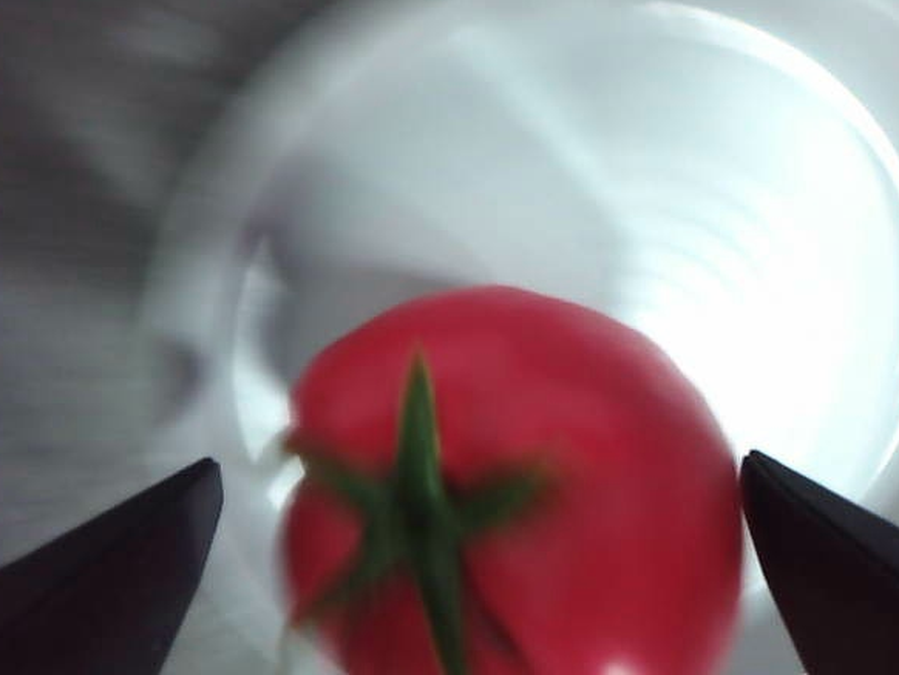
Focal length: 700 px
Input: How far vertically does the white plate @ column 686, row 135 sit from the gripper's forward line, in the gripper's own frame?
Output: up by 0.054 metres
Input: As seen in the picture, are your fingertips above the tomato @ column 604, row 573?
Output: yes
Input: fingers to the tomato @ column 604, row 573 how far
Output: 0.030 metres
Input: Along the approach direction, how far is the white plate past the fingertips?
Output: 0.037 metres
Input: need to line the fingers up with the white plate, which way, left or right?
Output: right
